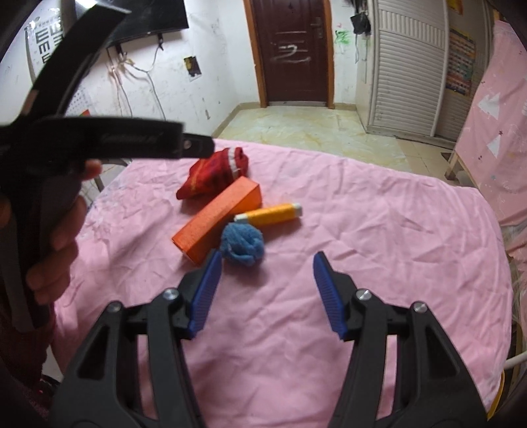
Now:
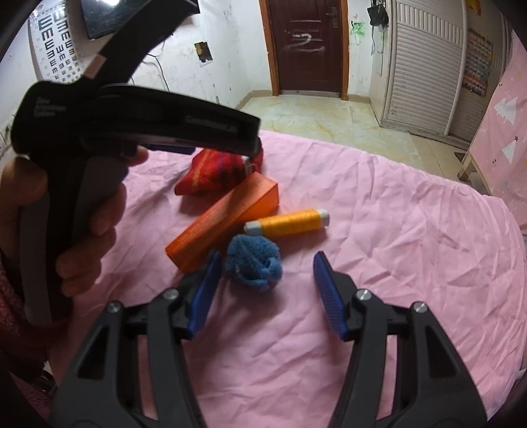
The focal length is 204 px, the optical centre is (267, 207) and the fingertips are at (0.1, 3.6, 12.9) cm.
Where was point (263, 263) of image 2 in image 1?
[249, 242]
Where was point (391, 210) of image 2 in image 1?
[358, 201]
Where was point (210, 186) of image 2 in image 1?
[205, 189]
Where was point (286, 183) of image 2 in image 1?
[268, 185]
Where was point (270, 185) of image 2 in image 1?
[253, 186]
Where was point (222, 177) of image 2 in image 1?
[214, 182]
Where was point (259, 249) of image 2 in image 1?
[246, 232]
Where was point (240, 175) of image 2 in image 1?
[229, 179]
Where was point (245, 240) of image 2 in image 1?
[235, 226]
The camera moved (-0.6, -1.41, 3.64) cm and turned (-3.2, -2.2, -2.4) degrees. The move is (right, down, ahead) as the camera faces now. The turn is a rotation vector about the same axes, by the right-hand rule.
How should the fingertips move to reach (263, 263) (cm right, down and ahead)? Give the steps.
In image 1: (249, 242)
Lens distortion: small
With the camera's turn undone = (249, 242) rotated by (3.2, 2.2, 2.4) degrees = (256, 230)
Parallax in y = 230 − 263 = -33 px
Pixels from centre = 230 − 207 = 23 px
Depth = (focal length × move down − pixels from centre × move ahead) / parallax = (204 × (-1.41) − 23 × 3.64) / (-33) = (-287.64 − 83.72) / (-33) = -371.36 / (-33) = 11.3 cm
Right of the camera = (x − centre x) × depth / focal length = (263 − 267) × 11.3 / 204 = -0.2 cm
Down from the camera = (y − centre y) × depth / focal length = (263 − 207) × 11.3 / 204 = 3.1 cm
From the fingertips = (right, down, depth) − fingertips = (-0.2, 3.1, 11.3) − (0.1, 3.6, 12.9) = (-0.3, -0.5, -1.6) cm
Between the fingers? yes
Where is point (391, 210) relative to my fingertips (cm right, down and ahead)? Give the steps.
In image 1: (358, 201)
Lens distortion: too large to triangulate
Estimated depth ≈ 14.3 cm
Right of the camera ≈ 10.1 cm
Down from the camera ≈ 0.2 cm
From the fingertips = (right, down, depth) − fingertips = (10.1, 0.2, 14.3) − (0.1, 3.6, 12.9) = (10.0, -3.4, 1.4) cm
Between the fingers? no
